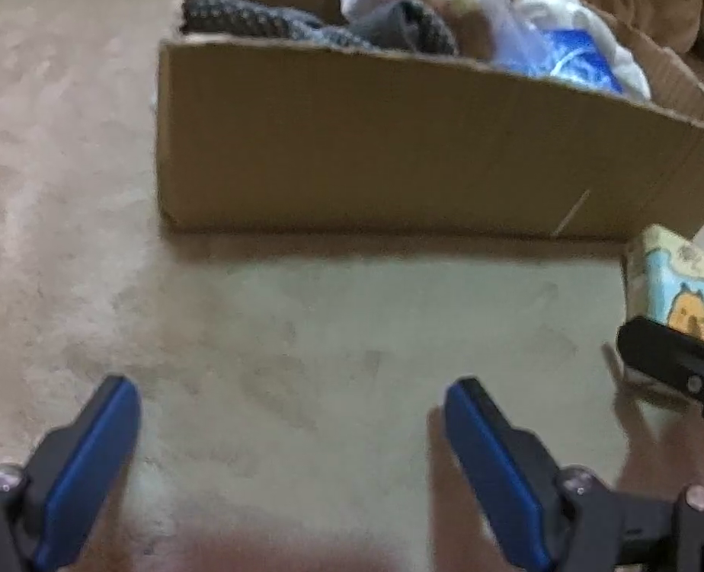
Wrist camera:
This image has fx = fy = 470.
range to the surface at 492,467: 9.3 cm
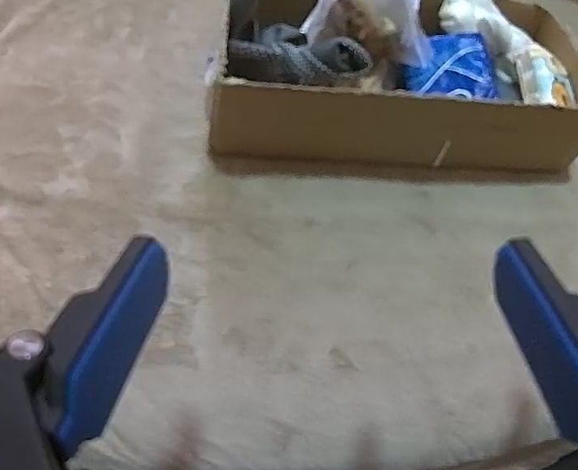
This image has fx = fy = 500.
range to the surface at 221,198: 29.3 cm
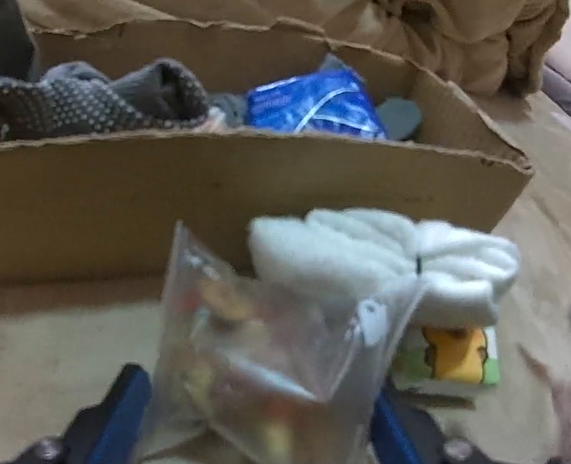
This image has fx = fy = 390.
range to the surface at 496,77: 57.0 cm
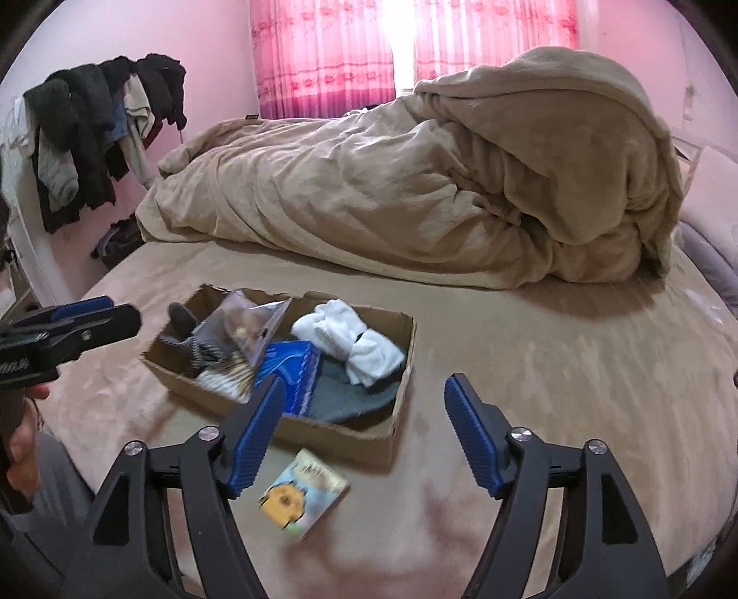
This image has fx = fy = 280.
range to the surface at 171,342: 24.0 cm
